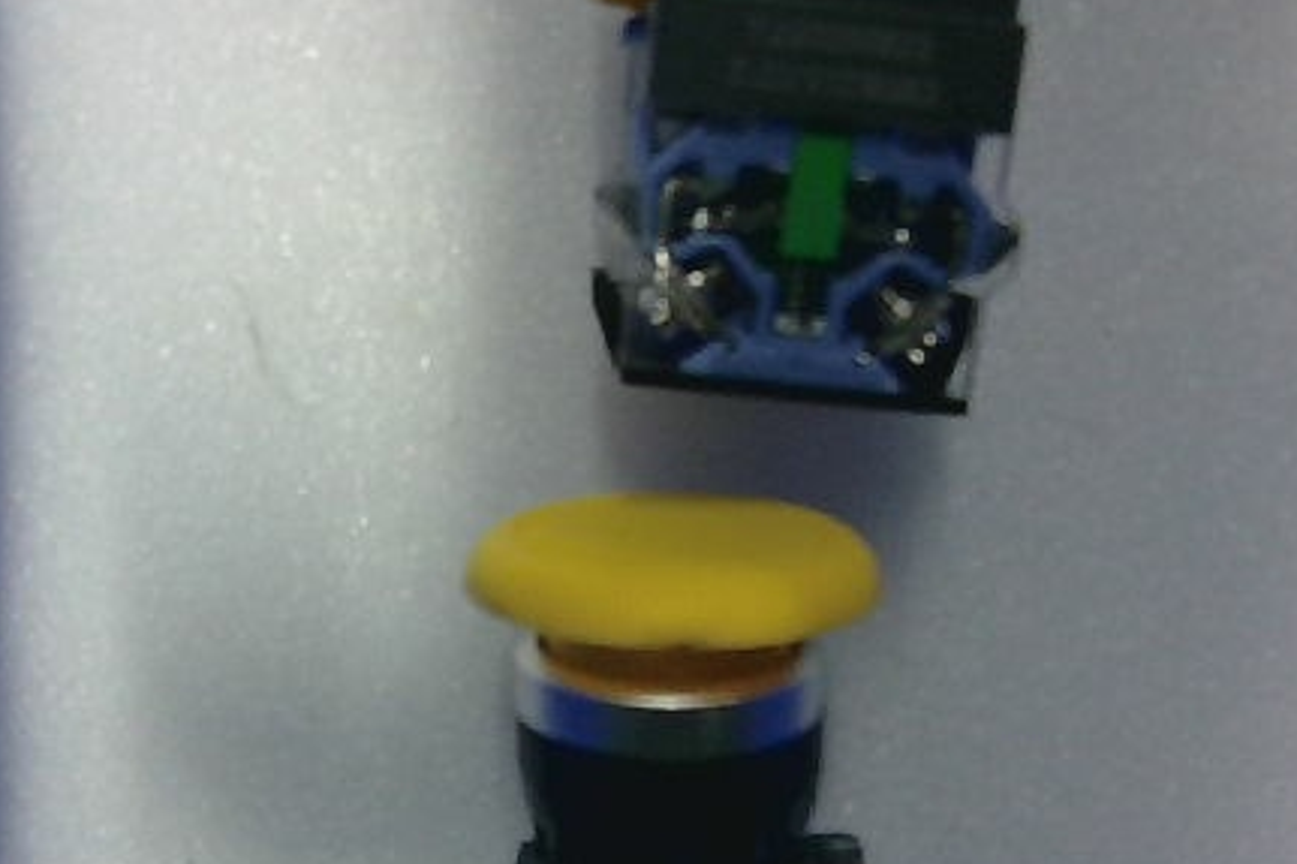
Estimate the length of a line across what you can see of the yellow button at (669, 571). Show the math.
Physical size ≈ 4.0 cm
Endpoints: (467, 571), (877, 571)
Size in the image = 877 − 467 = 410 px
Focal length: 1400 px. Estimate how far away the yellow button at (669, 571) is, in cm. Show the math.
Distance = focal length × physical size / size in the image = 1400 × 4.0 / 410 = 13.7 cm
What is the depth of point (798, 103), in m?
0.121
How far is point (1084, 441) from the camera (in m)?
0.158
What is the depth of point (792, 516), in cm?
14.4
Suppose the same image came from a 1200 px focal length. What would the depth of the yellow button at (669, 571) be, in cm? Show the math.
Distance = focal length × physical size / size in the image = 1200 × 4.0 / 410 = 11.7 cm
